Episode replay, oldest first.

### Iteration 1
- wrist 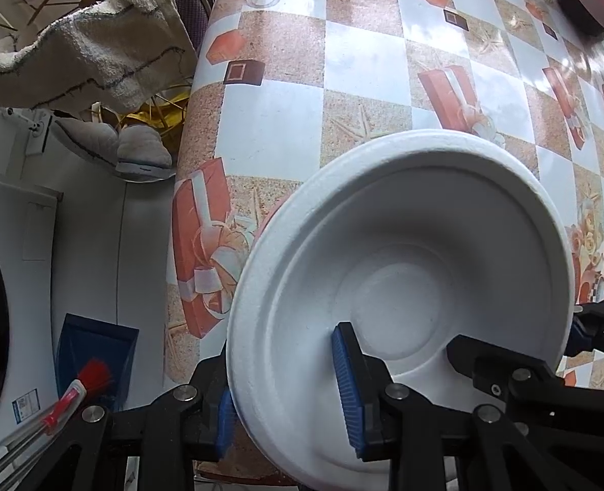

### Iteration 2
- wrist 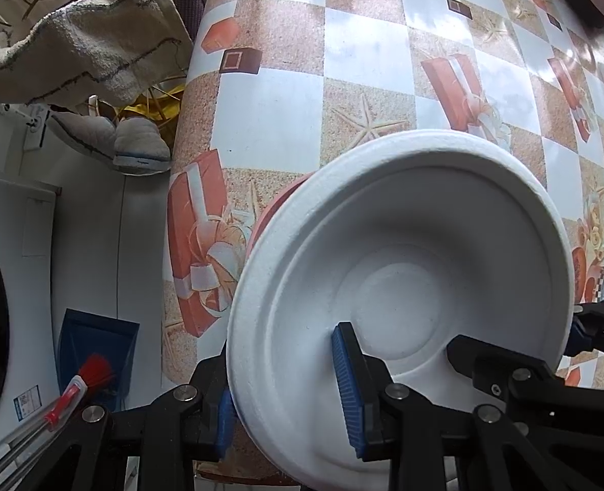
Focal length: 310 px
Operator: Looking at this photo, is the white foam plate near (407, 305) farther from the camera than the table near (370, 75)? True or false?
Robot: False
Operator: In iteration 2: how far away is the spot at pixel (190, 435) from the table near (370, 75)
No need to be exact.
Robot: 0.21 m
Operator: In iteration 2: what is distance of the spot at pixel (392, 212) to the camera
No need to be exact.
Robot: 0.11 m
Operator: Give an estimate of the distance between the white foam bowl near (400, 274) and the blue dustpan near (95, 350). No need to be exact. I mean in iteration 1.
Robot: 0.79 m
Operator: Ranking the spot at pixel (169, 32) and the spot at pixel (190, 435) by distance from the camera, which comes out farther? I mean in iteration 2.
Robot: The spot at pixel (169, 32)
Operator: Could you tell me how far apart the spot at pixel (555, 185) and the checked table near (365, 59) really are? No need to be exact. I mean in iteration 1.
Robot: 0.19 m
